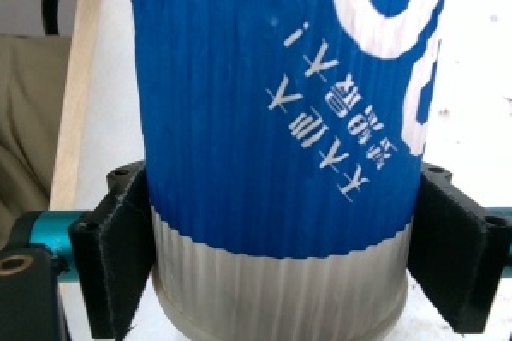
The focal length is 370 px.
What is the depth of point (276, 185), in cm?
7.0
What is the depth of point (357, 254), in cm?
7.9
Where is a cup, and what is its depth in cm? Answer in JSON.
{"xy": [276, 129], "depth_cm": 6.6}
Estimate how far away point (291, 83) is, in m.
0.063
